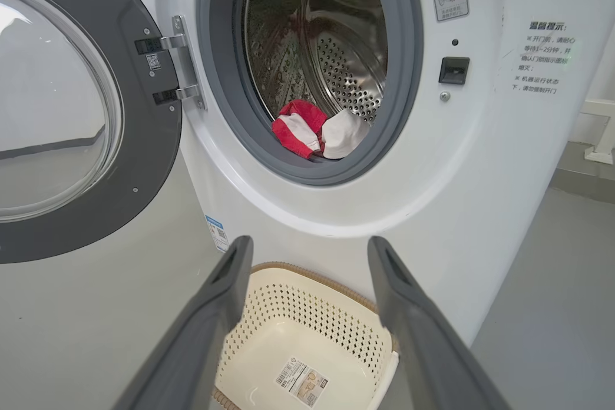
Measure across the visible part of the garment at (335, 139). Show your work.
Actual size ~ 7.4 cm
Opposite edges: (323, 152), (358, 116)
Size in pixels = sqrt((358 - 323)**2 + (152 - 116)**2) = 50 px
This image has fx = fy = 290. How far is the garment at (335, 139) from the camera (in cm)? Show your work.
Distance = focal length * actual size / size in pixels = 290 * 7.4 / 50 = 42.9 cm
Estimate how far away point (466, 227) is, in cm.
28.3
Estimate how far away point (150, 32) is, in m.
0.395
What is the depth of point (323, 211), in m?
0.431
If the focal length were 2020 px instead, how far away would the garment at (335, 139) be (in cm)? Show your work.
Distance = focal length * actual size / size in pixels = 2020 * 7.4 / 50 = 299.0 cm
